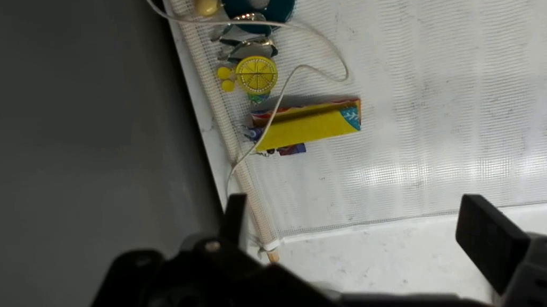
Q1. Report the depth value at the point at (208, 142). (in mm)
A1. 383

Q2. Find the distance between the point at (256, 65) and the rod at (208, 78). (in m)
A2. 0.043

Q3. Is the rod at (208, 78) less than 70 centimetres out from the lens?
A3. yes

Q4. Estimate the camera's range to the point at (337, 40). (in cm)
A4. 31.9

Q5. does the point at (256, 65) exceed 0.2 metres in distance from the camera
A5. yes

